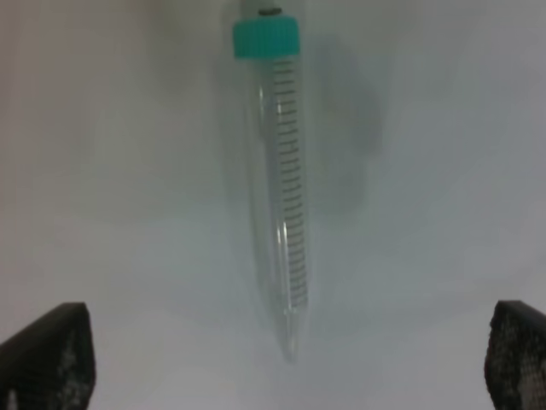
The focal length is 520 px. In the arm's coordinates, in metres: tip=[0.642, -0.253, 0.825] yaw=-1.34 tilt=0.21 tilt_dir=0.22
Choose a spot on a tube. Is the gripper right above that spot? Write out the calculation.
Tube: at (277, 196)
Going straight down, the gripper lands at: (274, 245)
Offset right in the image ≈ 0.001 m
Offset up in the image ≈ 0.018 m
Image right, in the arm's axes = (cos(yaw), sin(yaw)) = (cos(-1.34), sin(-1.34)) = (0.229, -0.973)
Image up, in the arm's axes = (-sin(yaw), cos(yaw)) = (0.973, 0.229)
Move = offset right × image right + offset up × image up = 0.001 × (0.229, -0.973) + 0.018 × (0.973, 0.229) = (0.018, 0.003) m
Target = tip + move = (0.642, -0.253) + (0.018, 0.003) = (0.660, -0.250) m
Length of the move = √(0.018² + 0.003²) = 0.018 m
Lined up (within 0.02 m)? 0.018 < 0.02, so yes
